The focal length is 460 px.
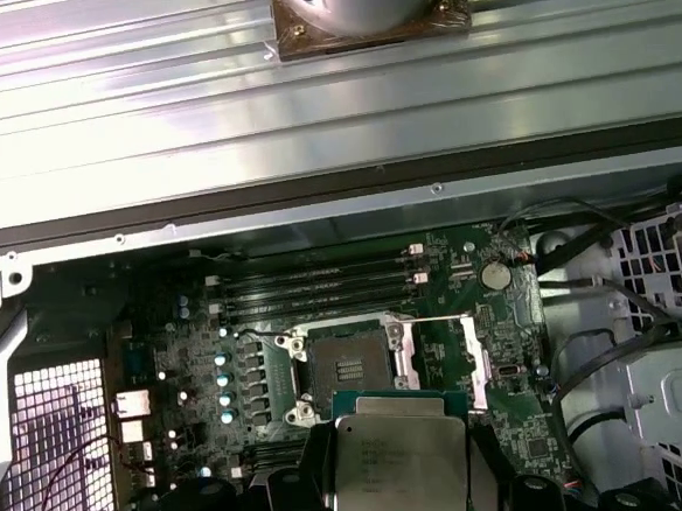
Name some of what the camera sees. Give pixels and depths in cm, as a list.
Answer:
- circuit board [512, 320]: 32.9 cm
- cpu cover [475, 359]: 28.0 cm

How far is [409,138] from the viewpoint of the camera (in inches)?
14.77

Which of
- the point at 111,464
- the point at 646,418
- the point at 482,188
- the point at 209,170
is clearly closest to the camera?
the point at 482,188

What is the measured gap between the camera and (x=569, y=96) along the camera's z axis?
367mm

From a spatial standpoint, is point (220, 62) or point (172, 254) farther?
point (220, 62)

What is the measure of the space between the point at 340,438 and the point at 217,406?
220 mm

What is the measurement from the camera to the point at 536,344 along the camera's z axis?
0.33m

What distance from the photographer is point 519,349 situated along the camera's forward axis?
32.6 cm

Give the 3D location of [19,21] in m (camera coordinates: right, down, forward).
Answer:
(-0.286, -0.208, 0.411)

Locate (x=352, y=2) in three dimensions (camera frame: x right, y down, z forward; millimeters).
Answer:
(8, -188, 344)

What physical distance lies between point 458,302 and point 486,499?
0.22 meters

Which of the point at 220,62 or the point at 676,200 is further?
the point at 220,62

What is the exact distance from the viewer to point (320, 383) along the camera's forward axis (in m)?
0.33

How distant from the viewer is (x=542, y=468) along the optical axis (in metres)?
0.32

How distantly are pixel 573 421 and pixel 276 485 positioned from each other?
299mm

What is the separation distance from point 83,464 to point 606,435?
1.154 ft

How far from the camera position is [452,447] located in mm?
142

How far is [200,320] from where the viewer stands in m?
0.35
